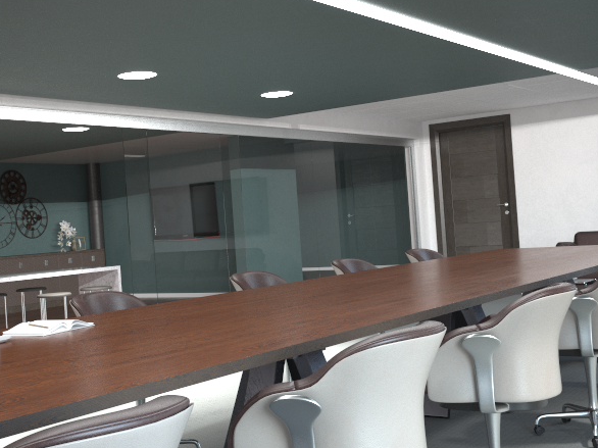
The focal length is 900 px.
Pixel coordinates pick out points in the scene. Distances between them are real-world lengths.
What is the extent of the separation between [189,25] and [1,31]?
907 millimetres

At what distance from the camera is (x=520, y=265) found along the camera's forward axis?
5035 millimetres

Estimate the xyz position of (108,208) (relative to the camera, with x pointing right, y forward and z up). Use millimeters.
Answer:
(-3120, 14646, 250)

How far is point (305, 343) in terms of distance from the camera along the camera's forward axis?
240 cm

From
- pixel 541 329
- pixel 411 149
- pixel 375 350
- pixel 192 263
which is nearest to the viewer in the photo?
pixel 375 350

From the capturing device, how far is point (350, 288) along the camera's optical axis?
4167mm

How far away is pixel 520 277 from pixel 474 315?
0.58 meters

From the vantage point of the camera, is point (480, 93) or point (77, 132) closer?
point (77, 132)

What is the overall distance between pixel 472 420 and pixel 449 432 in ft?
0.83

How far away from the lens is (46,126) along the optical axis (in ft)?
25.9

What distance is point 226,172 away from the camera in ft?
27.1

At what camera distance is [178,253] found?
763 cm

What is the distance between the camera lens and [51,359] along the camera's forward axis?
91.5 inches

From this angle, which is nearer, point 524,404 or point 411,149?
point 524,404

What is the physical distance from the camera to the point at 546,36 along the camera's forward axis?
5540 mm

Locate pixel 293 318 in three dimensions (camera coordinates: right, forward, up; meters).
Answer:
(-0.02, 2.99, -0.31)

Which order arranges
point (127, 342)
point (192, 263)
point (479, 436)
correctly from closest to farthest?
point (127, 342) < point (479, 436) < point (192, 263)

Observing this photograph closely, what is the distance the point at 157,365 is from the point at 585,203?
30.1 feet

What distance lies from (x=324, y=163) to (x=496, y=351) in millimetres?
6830

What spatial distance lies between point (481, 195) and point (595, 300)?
7464mm

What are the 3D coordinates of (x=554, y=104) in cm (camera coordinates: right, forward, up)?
(293, 1071, 138)

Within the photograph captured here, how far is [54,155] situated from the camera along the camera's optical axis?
12.7 meters

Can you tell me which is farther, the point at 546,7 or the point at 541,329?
the point at 546,7
